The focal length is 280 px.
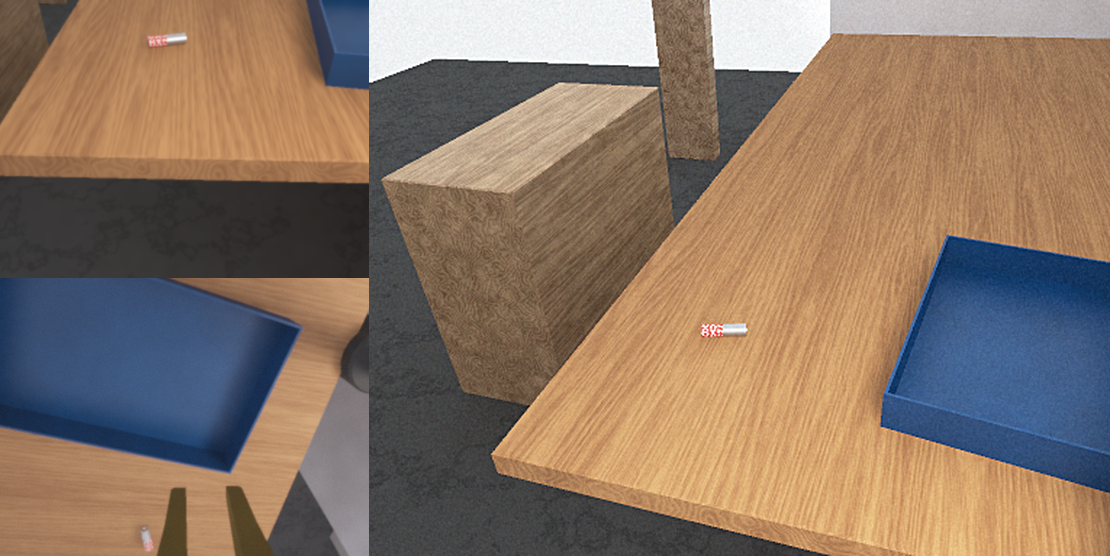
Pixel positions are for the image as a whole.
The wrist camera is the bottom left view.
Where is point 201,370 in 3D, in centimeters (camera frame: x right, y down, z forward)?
(2.2, -5.9, 33.8)

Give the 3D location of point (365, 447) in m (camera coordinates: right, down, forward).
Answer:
(0.445, 0.071, 0.686)

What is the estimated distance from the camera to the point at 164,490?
1.473 ft

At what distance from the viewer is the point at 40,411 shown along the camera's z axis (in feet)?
1.18

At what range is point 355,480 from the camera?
71.7 cm

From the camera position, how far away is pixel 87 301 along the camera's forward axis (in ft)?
0.94

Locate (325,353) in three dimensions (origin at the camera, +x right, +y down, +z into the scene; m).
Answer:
(0.177, -0.080, 0.337)

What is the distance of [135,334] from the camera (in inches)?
12.19

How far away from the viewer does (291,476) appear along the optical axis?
1.470 feet

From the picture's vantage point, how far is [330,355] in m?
0.34

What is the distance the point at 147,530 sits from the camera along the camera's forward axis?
480mm

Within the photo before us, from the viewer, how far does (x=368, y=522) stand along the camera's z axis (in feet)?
2.20
